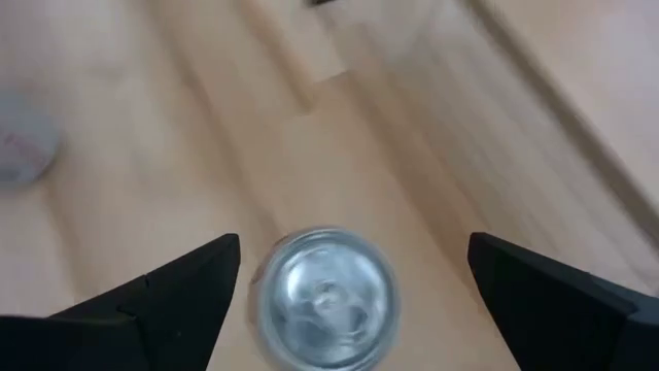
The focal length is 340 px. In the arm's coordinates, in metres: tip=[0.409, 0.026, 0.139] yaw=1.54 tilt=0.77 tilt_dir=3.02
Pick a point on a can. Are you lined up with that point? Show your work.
Can: pixel (28, 133)
Spot straight below the gripper: (322, 292)
Offset right in the picture ≈ -0.204 m
Offset up in the picture ≈ 0.095 m
Picture right, in the arm's axes = (cos(yaw), sin(yaw)) = (cos(1.54), sin(1.54)) = (0.031, 1.000)
Picture up, in the arm's axes = (-sin(yaw), cos(yaw)) = (-1.000, 0.031)
Move = offset right * picture right + offset up * picture up = -0.204 * (0.031, 1.000) + 0.095 * (-1.000, 0.031) = (-0.101, -0.201) m
Target = tip + move = (0.409, 0.026) + (-0.101, -0.201) = (0.308, -0.175) m
Length of the move = sqrt((-0.101)^2 + (-0.201)^2) = 0.225 m
Lined up (within 0.02 m)? 0.225 >= 0.02, so no
